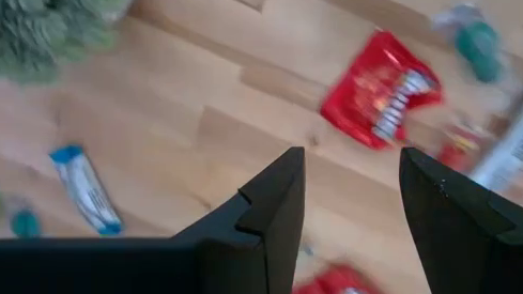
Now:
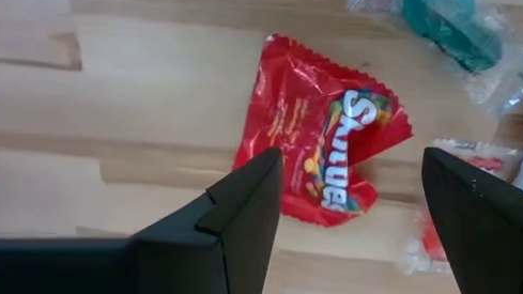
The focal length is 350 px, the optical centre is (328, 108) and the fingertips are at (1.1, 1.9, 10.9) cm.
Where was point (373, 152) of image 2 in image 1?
[419, 107]
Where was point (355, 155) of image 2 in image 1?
[409, 106]
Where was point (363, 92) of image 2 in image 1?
[422, 74]
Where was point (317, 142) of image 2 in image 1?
[386, 93]
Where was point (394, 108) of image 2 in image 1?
[436, 87]
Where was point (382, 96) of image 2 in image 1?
[432, 80]
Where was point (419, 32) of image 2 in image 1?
[462, 52]
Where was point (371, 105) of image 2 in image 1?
[425, 82]
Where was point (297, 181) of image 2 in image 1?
[367, 111]
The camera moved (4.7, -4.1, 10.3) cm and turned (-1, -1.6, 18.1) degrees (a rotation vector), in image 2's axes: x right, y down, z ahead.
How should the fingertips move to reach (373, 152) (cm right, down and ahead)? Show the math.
In image 1: (419, 107)
Lens distortion: small
Without the rotation = (419, 107) rotated by (1, 1.6, -18.1) degrees = (424, 71)
Shift in y = 71 - 152 = -81 px
Pixels from centre = 71 - 108 = -37 px
Depth = (focal length * move down - pixels from centre * move ahead) / shift = (350 * (-4.1) - (-37) * 10.3) / (-81) = (-1435 - (-381.1)) / (-81) = -1053.9 / (-81) = 13.0 cm
Right of the camera = (x - centre x) * depth / focal length = (373 - 328) * 13.0 / 350 = 1.7 cm
Down from the camera = (y - centre y) * depth / focal length = (152 - 108) * 13.0 / 350 = 1.6 cm
From the fingertips = (right, down, depth) - fingertips = (1.7, 1.6, 13.0) - (1.1, 1.9, 10.9) = (0.6, -0.3, 2.1) cm
If I closed now, would that point be between the fingertips? no
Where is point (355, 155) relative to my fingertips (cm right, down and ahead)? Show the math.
In image 1: (409, 106)
Lens distortion: small
Without the rotation = (409, 106) rotated by (1, 1.6, -18.1) degrees = (414, 73)
Shift in y = 73 - 155 = -82 px
Pixels from centre = 73 - 108 = -35 px
Depth = (focal length * move down - pixels from centre * move ahead) / shift = (350 * (-4.1) - (-35) * 10.3) / (-82) = (-1435 - (-360.5)) / (-82) = -1074.5 / (-82) = 13.1 cm
Right of the camera = (x - centre x) * depth / focal length = (355 - 328) * 13.1 / 350 = 1.0 cm
Down from the camera = (y - centre y) * depth / focal length = (155 - 108) * 13.1 / 350 = 1.8 cm
From the fingertips = (right, down, depth) - fingertips = (1.0, 1.8, 13.1) - (1.1, 1.9, 10.9) = (-0.1, -0.1, 2.2) cm
If I closed now, would that point be between the fingertips? no
